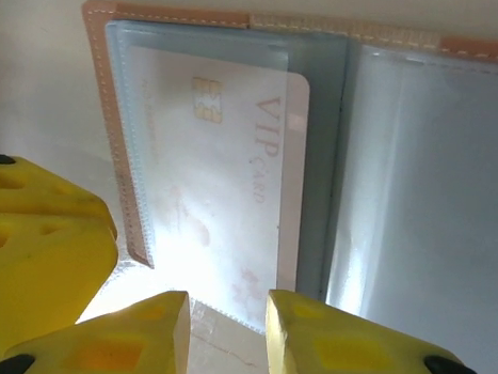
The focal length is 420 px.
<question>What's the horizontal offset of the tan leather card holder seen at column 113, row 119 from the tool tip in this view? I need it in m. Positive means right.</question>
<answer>-0.041</answer>
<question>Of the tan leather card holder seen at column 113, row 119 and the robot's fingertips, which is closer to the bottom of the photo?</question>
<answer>the robot's fingertips</answer>
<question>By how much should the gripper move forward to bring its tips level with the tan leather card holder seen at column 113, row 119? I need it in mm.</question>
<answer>70</answer>
